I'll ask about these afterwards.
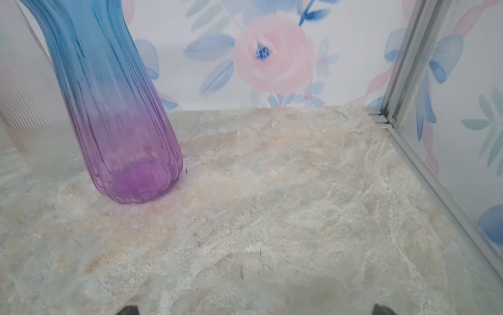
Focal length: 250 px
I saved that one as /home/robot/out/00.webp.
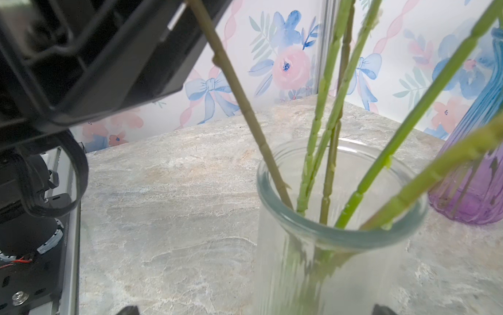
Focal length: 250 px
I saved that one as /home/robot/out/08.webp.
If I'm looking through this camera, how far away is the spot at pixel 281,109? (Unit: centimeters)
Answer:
roughly 71.8 centimeters
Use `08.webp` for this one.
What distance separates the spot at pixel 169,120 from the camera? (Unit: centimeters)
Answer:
roughly 67.3 centimeters
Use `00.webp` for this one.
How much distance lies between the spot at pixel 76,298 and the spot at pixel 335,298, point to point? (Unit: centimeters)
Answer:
roughly 23.1 centimeters
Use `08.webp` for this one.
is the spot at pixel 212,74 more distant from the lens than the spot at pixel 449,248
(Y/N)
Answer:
Y
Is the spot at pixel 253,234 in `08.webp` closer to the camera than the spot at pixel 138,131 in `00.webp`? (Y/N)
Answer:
N
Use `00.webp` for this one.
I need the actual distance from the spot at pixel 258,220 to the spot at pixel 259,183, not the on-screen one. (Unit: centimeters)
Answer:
roughly 5.8 centimeters
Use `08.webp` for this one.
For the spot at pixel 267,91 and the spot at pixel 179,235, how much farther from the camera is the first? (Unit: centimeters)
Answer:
roughly 44.7 centimeters
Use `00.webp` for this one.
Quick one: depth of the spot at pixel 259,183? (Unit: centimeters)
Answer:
roughly 32.1 centimeters
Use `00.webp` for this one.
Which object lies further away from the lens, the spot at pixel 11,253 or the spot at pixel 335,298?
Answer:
the spot at pixel 11,253
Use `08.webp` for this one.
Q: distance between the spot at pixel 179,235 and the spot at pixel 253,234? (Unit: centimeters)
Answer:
roughly 10.4 centimeters
